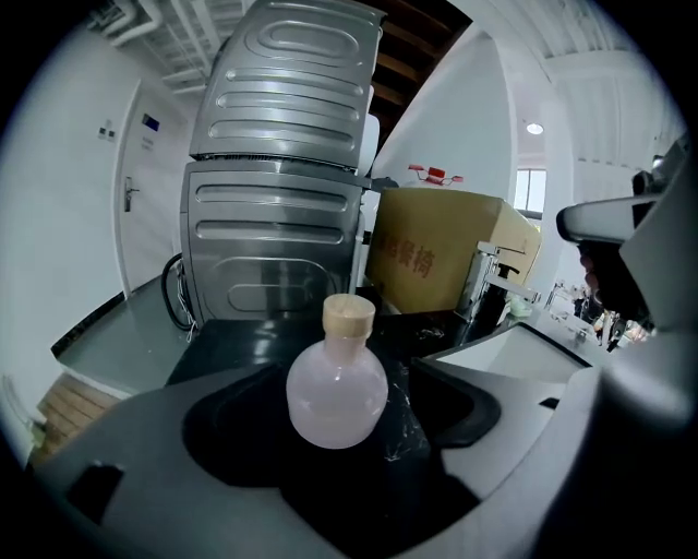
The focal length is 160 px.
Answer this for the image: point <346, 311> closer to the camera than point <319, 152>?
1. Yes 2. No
1

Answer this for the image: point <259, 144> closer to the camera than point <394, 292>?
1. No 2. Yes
2

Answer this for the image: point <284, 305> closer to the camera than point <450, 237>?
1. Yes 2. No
2

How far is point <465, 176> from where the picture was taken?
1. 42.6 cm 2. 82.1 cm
2

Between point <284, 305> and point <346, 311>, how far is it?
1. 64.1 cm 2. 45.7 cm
2

